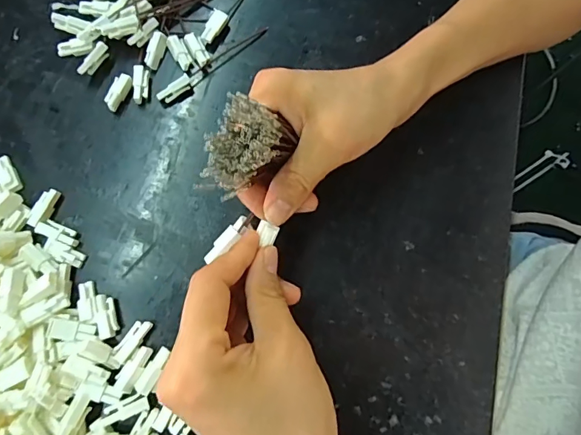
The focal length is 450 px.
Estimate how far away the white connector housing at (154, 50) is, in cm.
31.8
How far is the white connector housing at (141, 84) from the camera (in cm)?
30.9
